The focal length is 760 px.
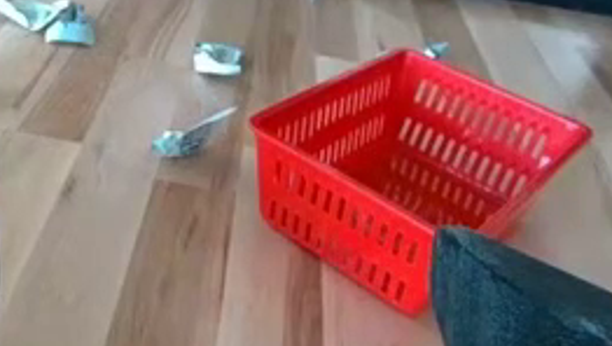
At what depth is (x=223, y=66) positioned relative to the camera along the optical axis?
51.0 centimetres

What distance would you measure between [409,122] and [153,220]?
0.178 m

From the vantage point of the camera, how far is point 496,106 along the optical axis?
1.457ft

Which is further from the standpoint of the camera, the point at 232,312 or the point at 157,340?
the point at 232,312

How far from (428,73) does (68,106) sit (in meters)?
0.213

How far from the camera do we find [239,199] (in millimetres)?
400

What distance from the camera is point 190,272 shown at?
13.59 inches

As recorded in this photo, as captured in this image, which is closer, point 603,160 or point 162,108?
point 162,108

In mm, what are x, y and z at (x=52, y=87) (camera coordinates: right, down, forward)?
(-157, -53, 450)

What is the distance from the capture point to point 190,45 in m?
0.542

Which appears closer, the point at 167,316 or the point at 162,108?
the point at 167,316

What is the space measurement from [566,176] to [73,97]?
303 mm

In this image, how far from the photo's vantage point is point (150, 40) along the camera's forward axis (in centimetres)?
53.2

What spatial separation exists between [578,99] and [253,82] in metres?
0.245

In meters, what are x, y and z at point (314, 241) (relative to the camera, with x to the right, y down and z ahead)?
(0.002, 0.032, 0.371)

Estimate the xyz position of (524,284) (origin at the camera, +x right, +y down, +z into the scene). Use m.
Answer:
(0.024, 0.012, 0.093)

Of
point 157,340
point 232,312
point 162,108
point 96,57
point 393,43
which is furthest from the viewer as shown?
point 393,43

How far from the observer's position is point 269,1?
2.102 ft

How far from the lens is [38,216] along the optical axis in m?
0.351

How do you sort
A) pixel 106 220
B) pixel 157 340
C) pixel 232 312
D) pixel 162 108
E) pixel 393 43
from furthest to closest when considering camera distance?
pixel 393 43 → pixel 162 108 → pixel 106 220 → pixel 232 312 → pixel 157 340

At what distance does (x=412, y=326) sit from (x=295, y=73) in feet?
0.771

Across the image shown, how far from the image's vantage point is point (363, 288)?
365 mm

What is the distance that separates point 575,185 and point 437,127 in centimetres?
9.3
